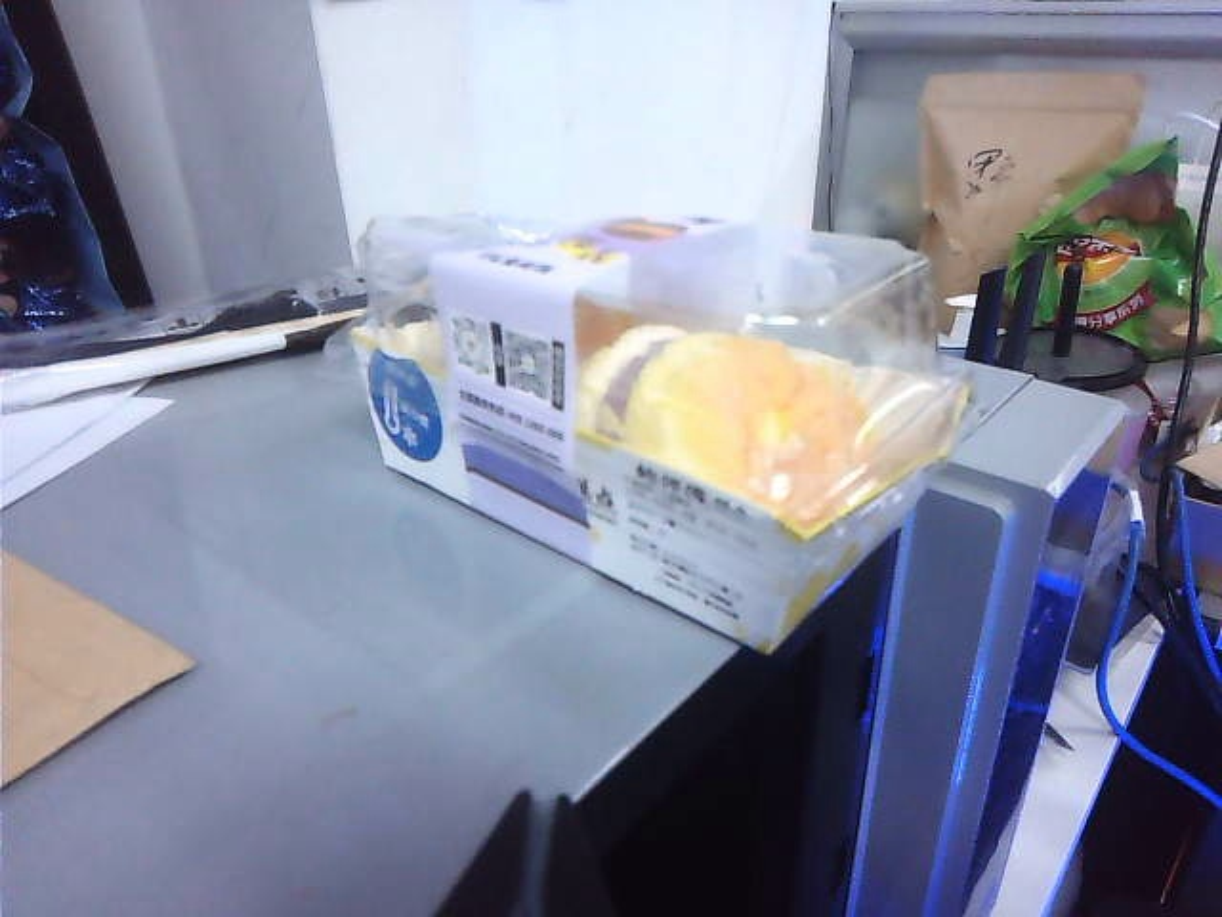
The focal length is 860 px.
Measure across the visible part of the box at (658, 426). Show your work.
Real span ≈ 13.4 cm
Edge pixels: (369, 392), (936, 459)
Span in pixels = sqrt((936 - 369)^2 + (459 - 392)^2) = 571 px
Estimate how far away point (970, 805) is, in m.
0.278
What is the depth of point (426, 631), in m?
0.173
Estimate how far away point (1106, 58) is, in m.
0.892
